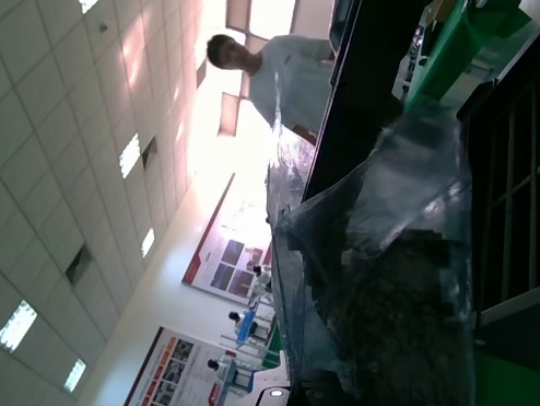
How far back from pixel (x=74, y=219) is pixel (x=151, y=125) along the optical axis? Tell me briefly.
=> by 134 cm
If you measured from the camera, would pixel (x=84, y=233) or pixel (x=461, y=73) be closer? Tell me briefly.
=> It looks like pixel (x=461, y=73) is nearer.
Which one's further back, pixel (x=67, y=187) or pixel (x=209, y=292)? Tell me briefly.
=> Pixel (x=209, y=292) is further.
